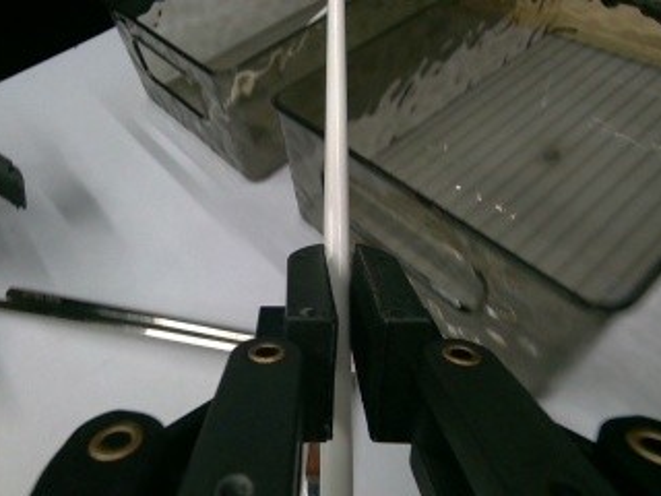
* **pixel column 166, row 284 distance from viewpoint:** 0.235 meters.
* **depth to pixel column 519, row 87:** 0.305 meters.
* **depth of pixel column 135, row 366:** 0.207 meters.
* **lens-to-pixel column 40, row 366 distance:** 0.211 meters.
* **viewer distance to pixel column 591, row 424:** 0.178 meters.
